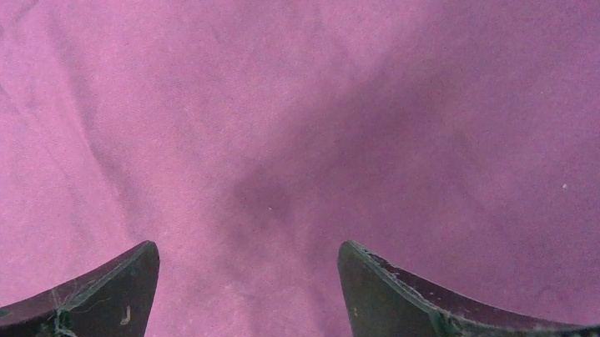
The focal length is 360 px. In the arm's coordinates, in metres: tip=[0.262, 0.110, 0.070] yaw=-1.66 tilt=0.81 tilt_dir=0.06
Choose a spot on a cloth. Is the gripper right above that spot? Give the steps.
Cloth: at (244, 131)
Going straight down, the gripper lands at: (266, 227)
Gap right in the image: about -0.012 m
Gap up in the image: about 0.056 m
Image right, in the arm's axes = (cos(yaw), sin(yaw)) = (cos(-1.66), sin(-1.66)) = (-0.089, -0.996)
Image up, in the arm's axes = (-sin(yaw), cos(yaw)) = (0.996, -0.089)
Move = gap right * image right + gap up * image up = -0.012 * (-0.089, -0.996) + 0.056 * (0.996, -0.089) = (0.057, 0.007) m
Target = tip + move = (0.262, 0.110) + (0.057, 0.007) = (0.319, 0.117) m
Distance to move = sqrt(0.057^2 + 0.007^2) = 0.057 m
Lined up (within 0.02 m)? 0.057 >= 0.02, so no
